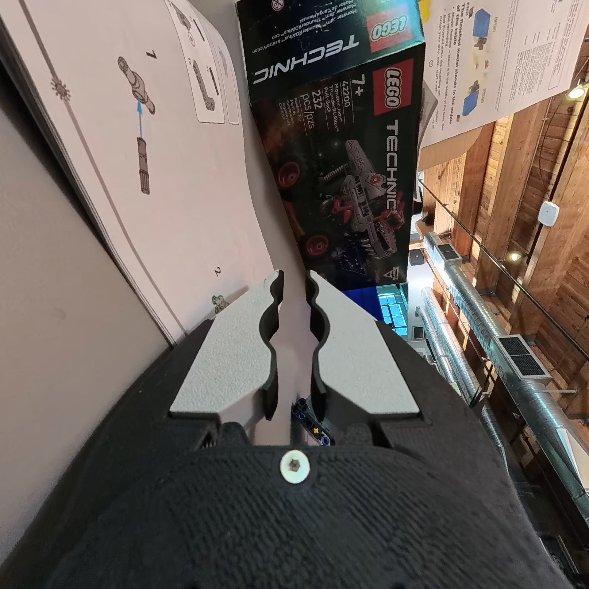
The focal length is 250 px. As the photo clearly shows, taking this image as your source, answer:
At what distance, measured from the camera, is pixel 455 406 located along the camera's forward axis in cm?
6.5

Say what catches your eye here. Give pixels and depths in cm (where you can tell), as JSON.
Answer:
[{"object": "dark set box", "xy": [337, 159], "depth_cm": 24.1}, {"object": "white sheet", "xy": [497, 63], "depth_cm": 34.1}, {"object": "open instruction booklet", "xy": [143, 143], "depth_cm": 8.2}, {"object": "dark beam", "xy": [313, 425]}]

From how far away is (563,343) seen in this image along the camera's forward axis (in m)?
3.371

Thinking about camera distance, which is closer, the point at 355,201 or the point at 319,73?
the point at 319,73

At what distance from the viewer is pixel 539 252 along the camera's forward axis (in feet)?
10.227

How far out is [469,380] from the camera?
16.322 ft

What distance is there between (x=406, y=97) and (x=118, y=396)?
10.63 inches

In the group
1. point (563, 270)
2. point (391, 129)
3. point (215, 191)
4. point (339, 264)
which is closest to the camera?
point (215, 191)

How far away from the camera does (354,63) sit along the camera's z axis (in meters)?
0.190

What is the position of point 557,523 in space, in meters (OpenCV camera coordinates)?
(3.738, 3.250, 3.512)

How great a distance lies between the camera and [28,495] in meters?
0.049

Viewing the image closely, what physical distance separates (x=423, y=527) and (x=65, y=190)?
106mm

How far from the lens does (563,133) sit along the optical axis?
3012 millimetres

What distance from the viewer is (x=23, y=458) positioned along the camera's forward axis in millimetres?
49

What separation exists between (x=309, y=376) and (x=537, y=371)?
163.53 inches

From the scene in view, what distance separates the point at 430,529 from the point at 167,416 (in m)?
0.060

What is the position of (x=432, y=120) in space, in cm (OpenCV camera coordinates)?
(19.5, -24.5, 34.8)
